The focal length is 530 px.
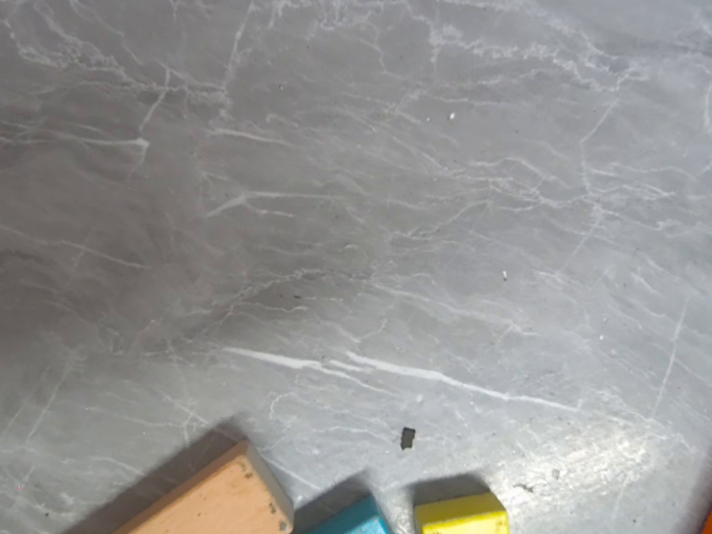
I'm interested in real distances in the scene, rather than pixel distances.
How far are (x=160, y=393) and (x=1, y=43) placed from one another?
0.112 m

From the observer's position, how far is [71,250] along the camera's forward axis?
16.8cm

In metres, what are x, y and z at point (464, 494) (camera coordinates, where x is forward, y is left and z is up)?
(0.183, -0.038, -0.075)

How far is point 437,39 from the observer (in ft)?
0.581

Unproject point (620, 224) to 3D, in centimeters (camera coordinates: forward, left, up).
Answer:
(18.5, -9.1, 1.3)

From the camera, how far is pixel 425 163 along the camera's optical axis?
0.178 m

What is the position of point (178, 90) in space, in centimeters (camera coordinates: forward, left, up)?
(17.0, 5.6, 5.1)

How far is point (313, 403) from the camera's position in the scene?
0.579ft

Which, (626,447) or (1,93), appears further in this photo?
(626,447)

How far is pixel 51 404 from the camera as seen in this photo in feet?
0.552

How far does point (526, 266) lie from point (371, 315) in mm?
55

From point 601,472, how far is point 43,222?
20.5 centimetres

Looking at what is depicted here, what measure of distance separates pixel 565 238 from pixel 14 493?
20.0cm

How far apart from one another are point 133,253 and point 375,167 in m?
0.082

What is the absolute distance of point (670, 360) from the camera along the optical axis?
0.619 ft

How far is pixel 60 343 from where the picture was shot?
168mm

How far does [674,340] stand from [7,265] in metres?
0.225

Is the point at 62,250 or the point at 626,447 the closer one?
the point at 62,250

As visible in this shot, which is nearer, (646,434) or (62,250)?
(62,250)

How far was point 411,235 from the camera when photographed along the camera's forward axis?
0.584 feet

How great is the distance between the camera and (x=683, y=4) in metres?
0.185
